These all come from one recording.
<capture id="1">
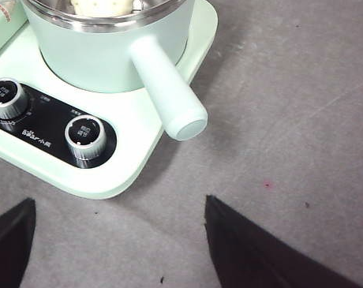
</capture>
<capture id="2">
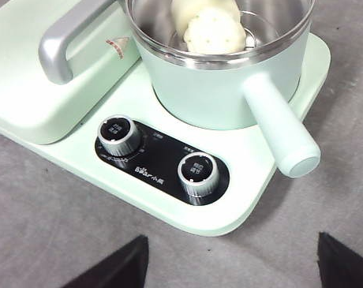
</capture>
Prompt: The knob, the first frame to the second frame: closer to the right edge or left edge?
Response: right edge

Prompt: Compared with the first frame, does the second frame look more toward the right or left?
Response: left

